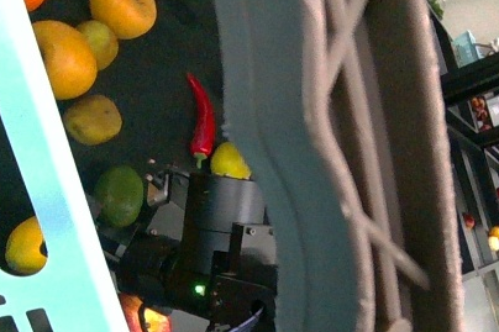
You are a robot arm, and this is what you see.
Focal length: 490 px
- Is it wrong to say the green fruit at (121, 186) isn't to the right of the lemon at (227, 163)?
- no
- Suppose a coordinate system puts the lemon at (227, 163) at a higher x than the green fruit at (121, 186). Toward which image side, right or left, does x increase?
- right
